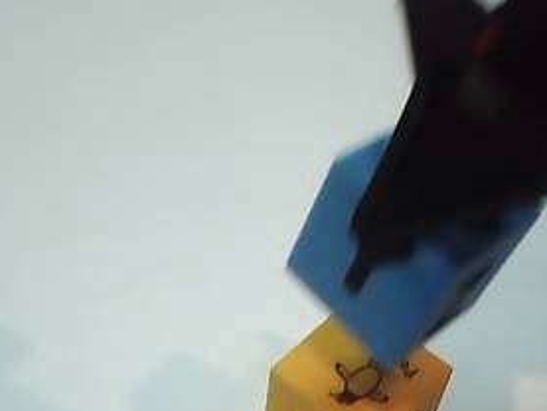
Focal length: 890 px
Q: How far is the orange block at column 356, row 410 from the blue block at column 409, row 267?
A: about 8.1 cm
Q: Quick one: the blue block at column 409, row 267 nearer the lens than the orange block at column 356, row 410? Yes or no?
A: yes
Q: how far is it the surface at column 378, row 224 to the surface at column 131, row 26
A: about 34.1 cm
Q: How far does the surface at column 275, row 60 lie from the point of view of this shot?
A: about 54.8 cm
Q: Check if the surface at column 188, row 168 is closer to camera than the surface at column 202, row 6. Yes or no?
A: yes
